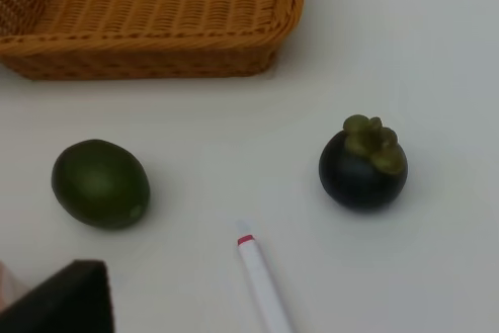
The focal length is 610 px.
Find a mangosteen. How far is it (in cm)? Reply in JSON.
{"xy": [362, 161], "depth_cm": 40.3}
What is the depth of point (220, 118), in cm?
50.7
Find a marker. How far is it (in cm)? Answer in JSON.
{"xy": [279, 331], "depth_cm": 36.8}
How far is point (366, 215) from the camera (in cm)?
43.6
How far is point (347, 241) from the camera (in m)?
0.423
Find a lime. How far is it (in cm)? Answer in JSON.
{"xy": [99, 181], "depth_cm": 40.6}
